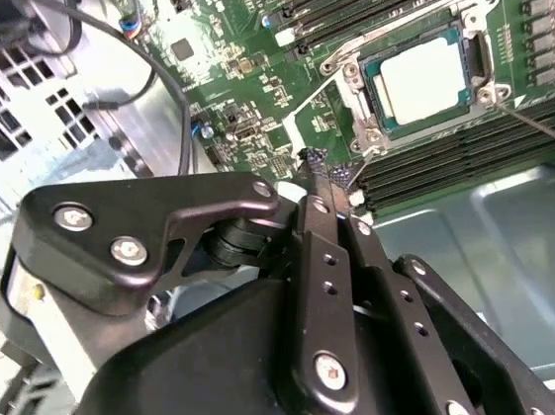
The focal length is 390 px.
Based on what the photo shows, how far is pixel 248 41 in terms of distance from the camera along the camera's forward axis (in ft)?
0.746

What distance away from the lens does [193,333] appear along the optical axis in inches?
2.62

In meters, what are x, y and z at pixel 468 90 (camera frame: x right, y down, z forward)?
(0.115, -0.071, 0.232)

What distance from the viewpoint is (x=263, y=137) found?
0.859ft

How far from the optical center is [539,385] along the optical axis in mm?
86

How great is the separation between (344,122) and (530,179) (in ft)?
0.447

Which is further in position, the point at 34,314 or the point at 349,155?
the point at 349,155

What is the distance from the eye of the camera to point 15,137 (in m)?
0.206

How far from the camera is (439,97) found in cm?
23.2

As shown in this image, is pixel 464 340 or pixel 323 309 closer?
pixel 323 309

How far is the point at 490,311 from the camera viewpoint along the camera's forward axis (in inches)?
7.89

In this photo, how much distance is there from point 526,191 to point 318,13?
180mm

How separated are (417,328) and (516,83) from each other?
213mm

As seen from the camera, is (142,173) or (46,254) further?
(142,173)

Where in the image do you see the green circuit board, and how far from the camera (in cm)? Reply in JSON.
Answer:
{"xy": [238, 104], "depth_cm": 25.0}

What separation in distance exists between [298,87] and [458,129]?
0.354 ft

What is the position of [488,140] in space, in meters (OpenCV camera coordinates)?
(0.138, -0.044, 0.252)

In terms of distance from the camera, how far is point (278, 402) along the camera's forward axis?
0.062 meters
